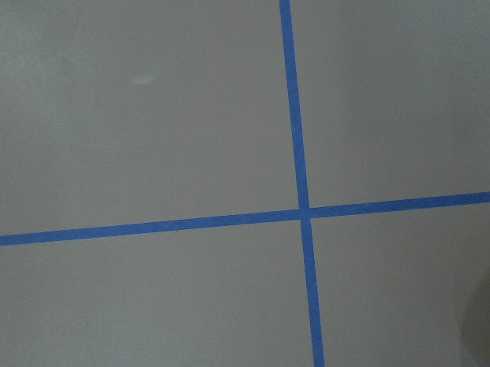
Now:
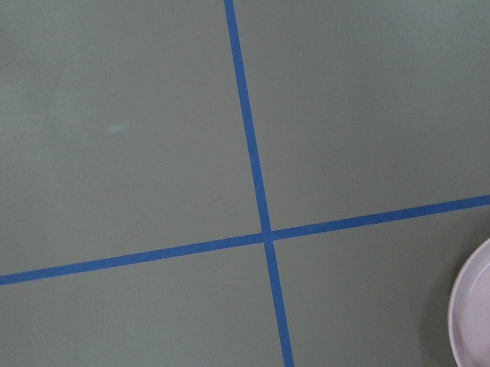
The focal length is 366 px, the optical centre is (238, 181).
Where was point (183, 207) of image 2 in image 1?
[213, 175]
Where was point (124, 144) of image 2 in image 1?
[150, 99]
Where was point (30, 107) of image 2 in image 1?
[45, 49]
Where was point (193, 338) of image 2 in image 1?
[215, 316]
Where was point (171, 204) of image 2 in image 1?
[200, 170]
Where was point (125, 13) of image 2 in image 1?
out of view
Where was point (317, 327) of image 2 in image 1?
[351, 314]
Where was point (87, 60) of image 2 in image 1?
out of view
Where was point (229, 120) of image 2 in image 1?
[271, 80]
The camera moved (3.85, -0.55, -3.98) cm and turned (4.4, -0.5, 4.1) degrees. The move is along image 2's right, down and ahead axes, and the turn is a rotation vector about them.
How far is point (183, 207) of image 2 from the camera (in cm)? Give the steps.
In image 1: (213, 175)
Lens distortion: small
With the camera's turn undone = (213, 175) rotated by (-4.4, 0.5, -4.1) degrees = (217, 205)
Parallax in x = 217 - 183 = 34 px
Pixels from centre = 217 - 238 = -21 px
Depth = (focal length · move right - pixels from centre · move ahead) / parallax = (366 · 3.85 - (-21) · (-3.98)) / 34 = (1409.1 - 83.58) / 34 = 1325.52 / 34 = 39.0 cm
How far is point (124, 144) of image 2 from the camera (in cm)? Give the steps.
In image 1: (150, 99)
Lens distortion: small
With the camera's turn undone = (150, 99) rotated by (-4.4, 0.5, -4.1) degrees = (150, 134)
Parallax in x = 150 - 124 = 26 px
Pixels from centre = 150 - 238 = -88 px
Depth = (focal length · move right - pixels from centre · move ahead) / parallax = (366 · 3.85 - (-88) · (-3.98)) / 26 = (1409.1 - 350.24) / 26 = 1058.86 / 26 = 40.7 cm
